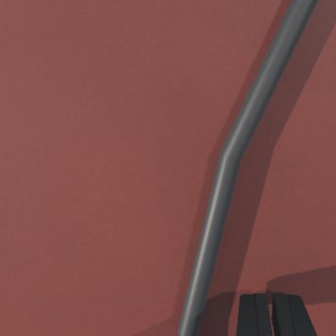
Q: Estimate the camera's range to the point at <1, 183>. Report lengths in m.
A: 0.093m
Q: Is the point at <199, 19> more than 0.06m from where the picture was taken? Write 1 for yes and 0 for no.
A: 1
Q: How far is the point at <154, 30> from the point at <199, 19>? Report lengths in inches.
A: 0.3in
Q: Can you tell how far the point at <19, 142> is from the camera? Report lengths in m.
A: 0.090m
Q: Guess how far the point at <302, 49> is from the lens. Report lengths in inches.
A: 3.3in
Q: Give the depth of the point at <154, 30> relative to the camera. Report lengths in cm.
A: 8.3cm
